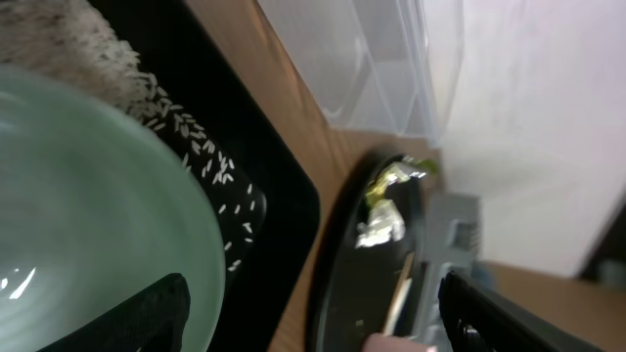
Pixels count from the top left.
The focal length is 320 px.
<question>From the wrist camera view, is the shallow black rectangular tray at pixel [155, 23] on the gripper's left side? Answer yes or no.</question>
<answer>Yes</answer>
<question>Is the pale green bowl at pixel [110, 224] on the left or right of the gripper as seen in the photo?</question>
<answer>left</answer>
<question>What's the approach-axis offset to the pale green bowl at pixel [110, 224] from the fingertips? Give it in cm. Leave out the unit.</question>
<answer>4.2</answer>
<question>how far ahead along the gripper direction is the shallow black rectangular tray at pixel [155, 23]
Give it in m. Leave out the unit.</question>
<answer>0.071</answer>
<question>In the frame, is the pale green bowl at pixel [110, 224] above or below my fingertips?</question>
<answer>Above</answer>
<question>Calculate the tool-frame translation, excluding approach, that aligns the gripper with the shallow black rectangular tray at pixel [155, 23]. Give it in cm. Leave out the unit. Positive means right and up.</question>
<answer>-6.4, 7.2</answer>
